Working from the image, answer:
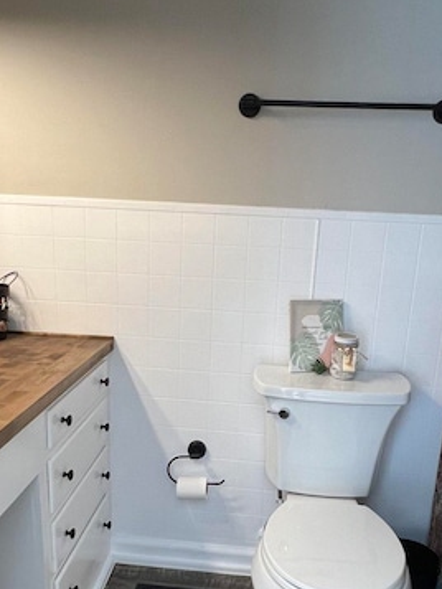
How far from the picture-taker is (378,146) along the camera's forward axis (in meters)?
1.65

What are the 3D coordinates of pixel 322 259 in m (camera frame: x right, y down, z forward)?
(0.31, -0.09, 1.70)

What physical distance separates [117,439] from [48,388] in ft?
2.14

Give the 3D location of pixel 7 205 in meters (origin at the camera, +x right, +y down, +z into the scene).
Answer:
(-0.67, -0.26, 1.77)

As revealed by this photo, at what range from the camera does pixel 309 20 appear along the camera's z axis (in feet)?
5.34

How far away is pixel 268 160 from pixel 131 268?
53 cm

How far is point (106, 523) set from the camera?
5.86 feet

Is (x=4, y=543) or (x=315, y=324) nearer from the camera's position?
(x=4, y=543)

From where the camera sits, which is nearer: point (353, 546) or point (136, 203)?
point (353, 546)

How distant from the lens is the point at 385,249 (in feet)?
5.49

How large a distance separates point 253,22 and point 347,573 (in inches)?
57.7

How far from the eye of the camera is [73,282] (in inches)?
70.3

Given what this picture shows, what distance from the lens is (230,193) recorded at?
170 cm

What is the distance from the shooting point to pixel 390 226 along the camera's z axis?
166cm

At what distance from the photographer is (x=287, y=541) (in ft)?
4.13

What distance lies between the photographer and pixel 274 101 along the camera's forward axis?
5.42 feet

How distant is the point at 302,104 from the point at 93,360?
935 millimetres

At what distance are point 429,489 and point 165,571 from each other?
3.15 feet

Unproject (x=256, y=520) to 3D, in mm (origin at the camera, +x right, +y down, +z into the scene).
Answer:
(123, 799, 1803)

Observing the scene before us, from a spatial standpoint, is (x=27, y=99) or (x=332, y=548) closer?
(x=332, y=548)

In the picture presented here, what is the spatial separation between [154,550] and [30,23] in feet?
5.64
